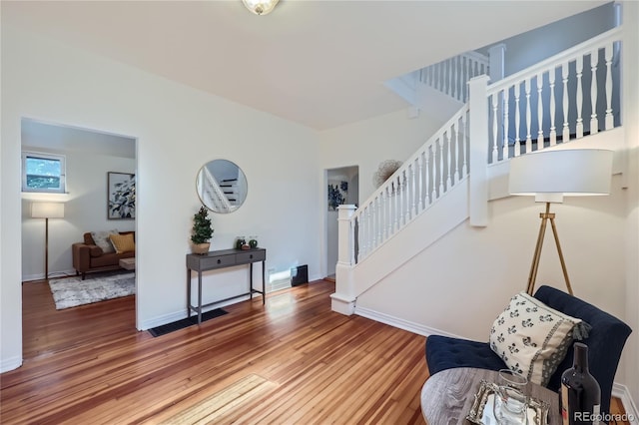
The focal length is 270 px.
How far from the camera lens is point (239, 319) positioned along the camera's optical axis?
3.21m

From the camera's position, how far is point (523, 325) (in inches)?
59.1

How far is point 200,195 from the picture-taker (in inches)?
133

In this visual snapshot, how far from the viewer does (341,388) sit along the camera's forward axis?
6.54 ft

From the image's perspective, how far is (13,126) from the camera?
2.22 m

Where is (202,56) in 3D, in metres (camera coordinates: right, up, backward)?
(-1.15, 1.53, -2.65)

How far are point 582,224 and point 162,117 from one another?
13.3 feet

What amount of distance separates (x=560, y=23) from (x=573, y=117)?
135 cm

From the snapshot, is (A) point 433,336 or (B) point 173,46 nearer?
(A) point 433,336

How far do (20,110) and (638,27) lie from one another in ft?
14.8

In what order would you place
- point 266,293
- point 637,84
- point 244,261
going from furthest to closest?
point 266,293 → point 244,261 → point 637,84

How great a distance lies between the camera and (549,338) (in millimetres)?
1356

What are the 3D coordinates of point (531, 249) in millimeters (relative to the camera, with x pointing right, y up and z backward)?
(1743, -308, -2232)

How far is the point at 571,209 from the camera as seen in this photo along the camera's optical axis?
2074 mm

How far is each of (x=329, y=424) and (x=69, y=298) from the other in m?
4.27

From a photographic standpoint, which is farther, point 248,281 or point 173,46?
point 248,281

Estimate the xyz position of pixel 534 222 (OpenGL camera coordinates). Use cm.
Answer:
(176, -9, -222)

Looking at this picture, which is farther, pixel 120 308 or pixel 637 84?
pixel 120 308

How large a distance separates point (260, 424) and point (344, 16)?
2909 millimetres

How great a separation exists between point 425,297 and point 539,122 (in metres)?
1.86

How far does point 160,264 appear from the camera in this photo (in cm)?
305

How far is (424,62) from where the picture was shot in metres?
2.77

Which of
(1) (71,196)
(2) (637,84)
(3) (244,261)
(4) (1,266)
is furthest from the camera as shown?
(1) (71,196)
